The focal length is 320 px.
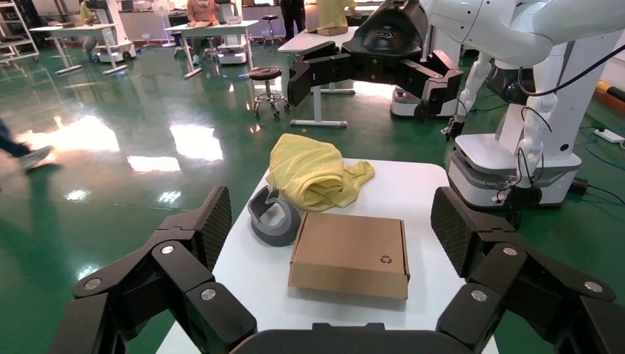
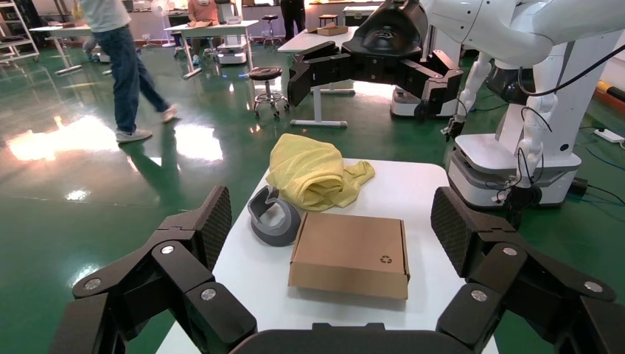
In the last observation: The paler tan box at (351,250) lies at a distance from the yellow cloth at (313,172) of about 32.1 cm.
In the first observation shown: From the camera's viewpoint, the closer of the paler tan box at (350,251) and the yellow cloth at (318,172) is the paler tan box.
